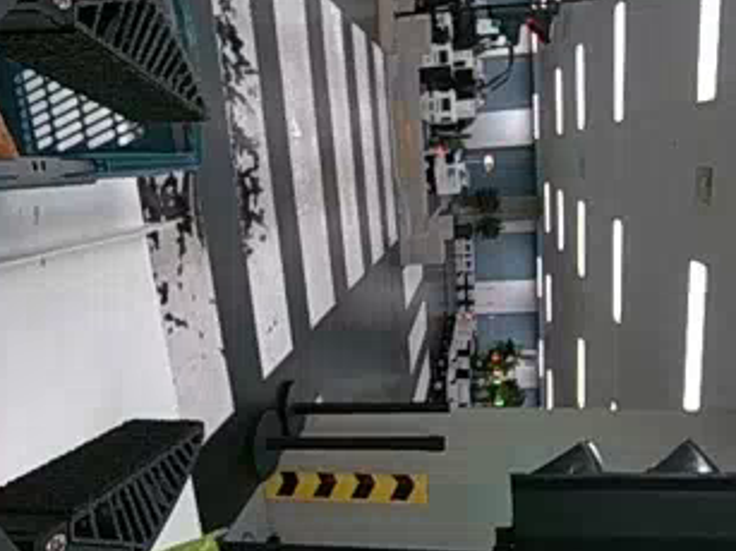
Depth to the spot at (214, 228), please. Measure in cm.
Somewhere near 222 centimetres.
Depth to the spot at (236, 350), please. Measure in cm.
Somewhere near 235 centimetres.
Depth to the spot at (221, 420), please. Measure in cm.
Somewhere near 221 centimetres.
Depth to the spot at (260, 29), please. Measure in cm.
Somewhere near 271 centimetres.
